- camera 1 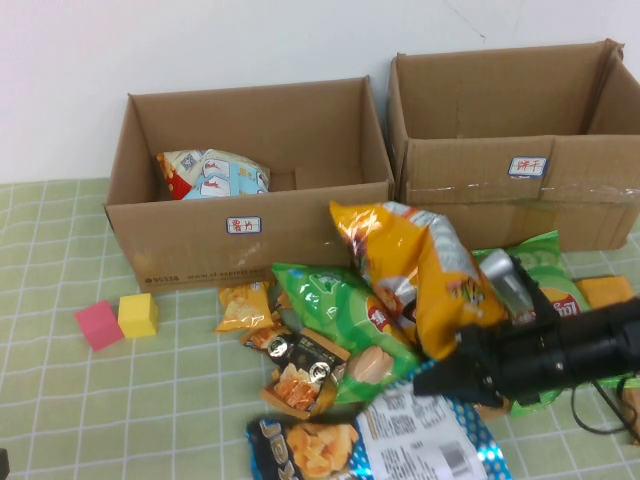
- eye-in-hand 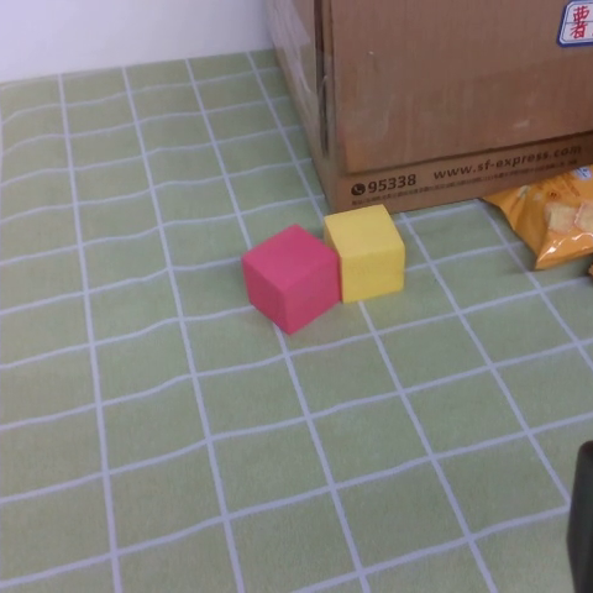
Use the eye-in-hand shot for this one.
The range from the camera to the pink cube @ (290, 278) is thirty-nine centimetres.
